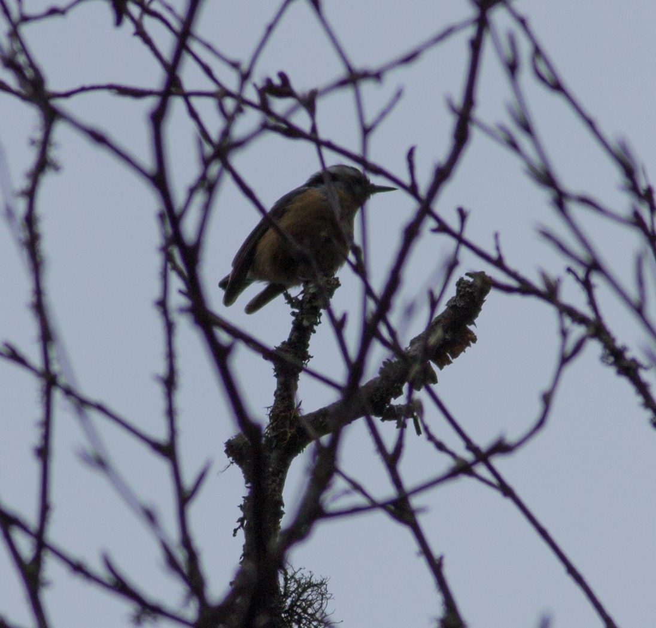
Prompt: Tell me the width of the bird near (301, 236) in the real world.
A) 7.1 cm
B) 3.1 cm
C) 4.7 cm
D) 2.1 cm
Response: C)

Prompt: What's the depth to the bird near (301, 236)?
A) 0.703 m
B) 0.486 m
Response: A)

